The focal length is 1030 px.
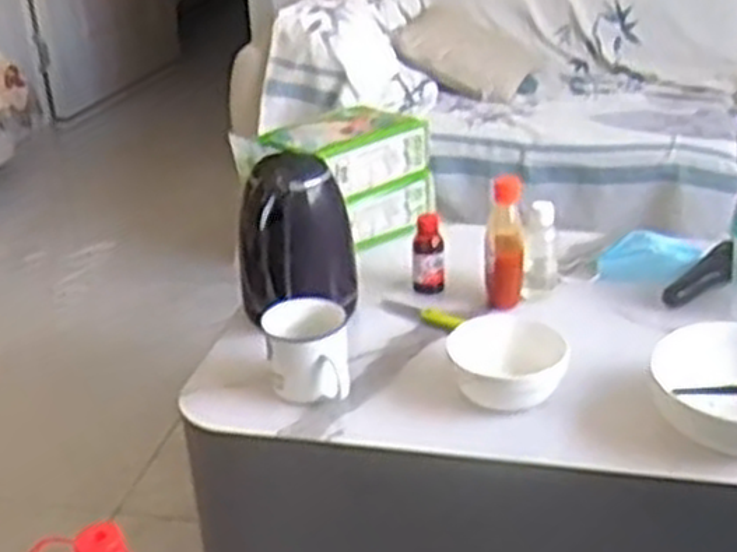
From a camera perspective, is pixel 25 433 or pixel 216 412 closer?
pixel 216 412

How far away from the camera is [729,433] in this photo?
1.013 meters

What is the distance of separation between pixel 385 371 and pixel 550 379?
21.9 centimetres

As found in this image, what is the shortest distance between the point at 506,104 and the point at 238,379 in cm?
119.6

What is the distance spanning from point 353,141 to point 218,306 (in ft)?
2.565

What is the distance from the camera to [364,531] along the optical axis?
119.6 centimetres

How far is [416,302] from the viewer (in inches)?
54.08

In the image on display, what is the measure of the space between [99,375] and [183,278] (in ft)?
0.928

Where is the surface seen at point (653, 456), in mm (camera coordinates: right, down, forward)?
(303, 192, 1076)

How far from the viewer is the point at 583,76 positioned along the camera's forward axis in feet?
7.777

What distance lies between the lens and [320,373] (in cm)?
114.1

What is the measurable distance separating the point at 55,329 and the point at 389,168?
1.044 meters

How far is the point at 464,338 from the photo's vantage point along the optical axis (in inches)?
45.90

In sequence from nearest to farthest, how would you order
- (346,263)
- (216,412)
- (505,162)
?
(216,412) < (346,263) < (505,162)

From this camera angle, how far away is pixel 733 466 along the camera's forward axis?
1019 millimetres

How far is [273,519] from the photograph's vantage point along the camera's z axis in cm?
122.2

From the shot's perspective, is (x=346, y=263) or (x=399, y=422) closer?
(x=399, y=422)

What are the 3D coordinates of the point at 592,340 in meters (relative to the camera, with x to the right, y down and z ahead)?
(0.295, 0.085, 1.344)

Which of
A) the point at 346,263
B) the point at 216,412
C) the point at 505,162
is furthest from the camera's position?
the point at 505,162

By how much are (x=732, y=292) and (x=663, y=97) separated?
0.915m

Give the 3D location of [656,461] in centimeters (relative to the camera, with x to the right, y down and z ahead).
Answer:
(30.5, 19.7, 107.1)

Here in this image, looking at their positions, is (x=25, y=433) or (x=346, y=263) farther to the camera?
(x=25, y=433)

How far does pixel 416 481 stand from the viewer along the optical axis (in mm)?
1127
